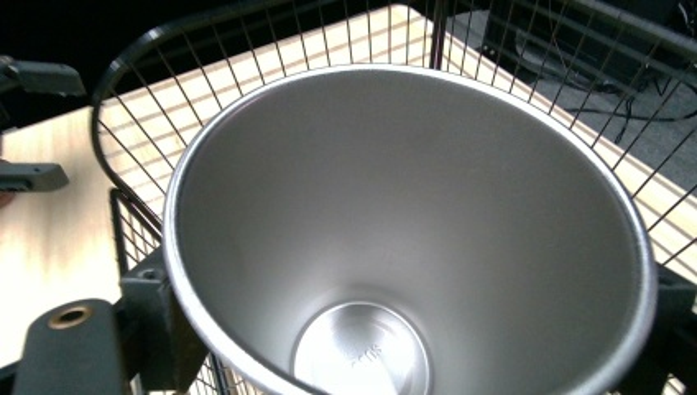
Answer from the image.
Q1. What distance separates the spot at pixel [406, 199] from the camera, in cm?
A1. 10.9 cm

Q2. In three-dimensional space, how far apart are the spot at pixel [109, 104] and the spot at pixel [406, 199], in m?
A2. 0.410 m

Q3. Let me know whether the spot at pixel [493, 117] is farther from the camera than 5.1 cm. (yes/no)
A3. yes

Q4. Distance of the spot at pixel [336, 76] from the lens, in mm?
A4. 84 mm

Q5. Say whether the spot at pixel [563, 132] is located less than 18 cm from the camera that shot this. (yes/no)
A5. yes

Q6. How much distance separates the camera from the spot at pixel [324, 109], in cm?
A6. 8.9 cm

